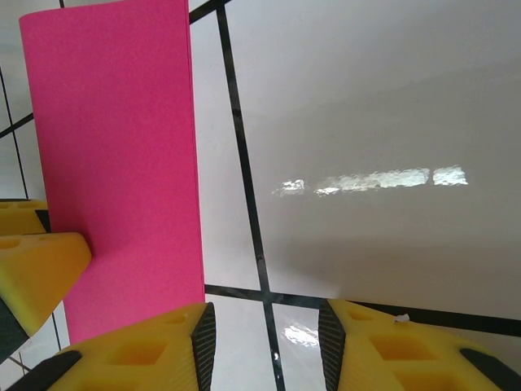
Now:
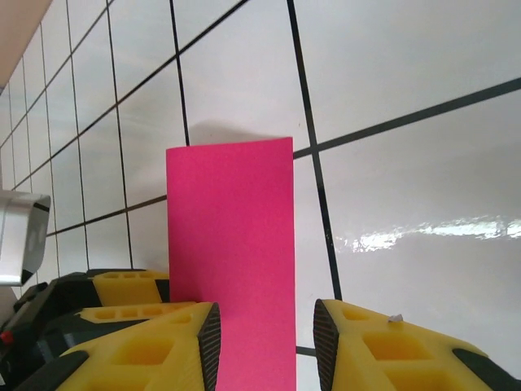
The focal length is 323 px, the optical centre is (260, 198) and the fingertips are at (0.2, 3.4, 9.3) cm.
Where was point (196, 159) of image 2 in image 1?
[61, 31]
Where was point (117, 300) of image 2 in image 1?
out of view
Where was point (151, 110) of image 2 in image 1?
out of view
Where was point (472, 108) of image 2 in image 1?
out of view
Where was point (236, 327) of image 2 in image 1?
[133, 260]
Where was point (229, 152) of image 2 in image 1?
[102, 18]
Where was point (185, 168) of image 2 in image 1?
[48, 46]
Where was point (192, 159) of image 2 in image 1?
[55, 31]
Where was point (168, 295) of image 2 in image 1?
[49, 225]
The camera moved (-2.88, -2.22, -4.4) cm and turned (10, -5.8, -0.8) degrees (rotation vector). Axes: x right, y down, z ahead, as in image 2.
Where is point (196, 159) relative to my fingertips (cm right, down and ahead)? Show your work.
In image 1: (61, 31)
Lens distortion: small
With the camera's turn undone = (61, 31) rotated by (-10, 5.8, 0.8) degrees = (117, 101)
Disparity in x = 117 − 196 = -79 px
Pixels from centre = 117 − 260 = -143 px
Depth = (focal length × move right − pixels from centre × move ahead) ÷ disparity = (323 × (-2.88) − (-143) × (-4.4)) ÷ (-79) = (-930.24 − 629.2) ÷ (-79) = -1559.44 ÷ (-79) = 19.7 cm
Right of the camera = (x − centre x) × depth ÷ focal length = (196 − 260) × 19.7 ÷ 323 = -3.9 cm
Down from the camera = (y − centre y) × depth ÷ focal length = (159 − 198) × 19.7 ÷ 323 = -2.4 cm
From the fingertips = (right, down, depth) − fingertips = (-3.9, -2.4, 19.7) − (0.2, 3.4, 9.3) = (-4.1, -5.8, 10.4) cm
Would closing now pinch that exact spot? no
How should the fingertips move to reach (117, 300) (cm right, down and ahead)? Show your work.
In image 1: out of view, so can't triangulate
Depth ≈ 21.1 cm
Right of the camera = (x − centre x) × depth ÷ focal length = (117 − 260) × 21.1 ÷ 323 = -9.3 cm
Down from the camera = (y − centre y) × depth ÷ focal length = (300 − 198) × 21.1 ÷ 323 = 6.7 cm
From the fingertips = (right, down, depth) − fingertips = (-9.3, 6.7, 21.1) − (0.2, 3.4, 9.3) = (-9.5, 3.3, 11.8) cm
Would closing now pinch that exact spot? no
